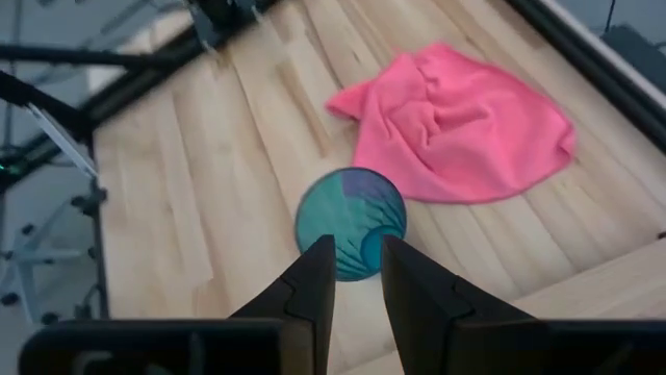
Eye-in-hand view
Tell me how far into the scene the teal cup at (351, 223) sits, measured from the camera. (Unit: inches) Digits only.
10.4
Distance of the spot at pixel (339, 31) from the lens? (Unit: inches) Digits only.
21.1
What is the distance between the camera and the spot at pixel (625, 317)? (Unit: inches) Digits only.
10.7
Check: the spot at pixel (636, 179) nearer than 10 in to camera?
no
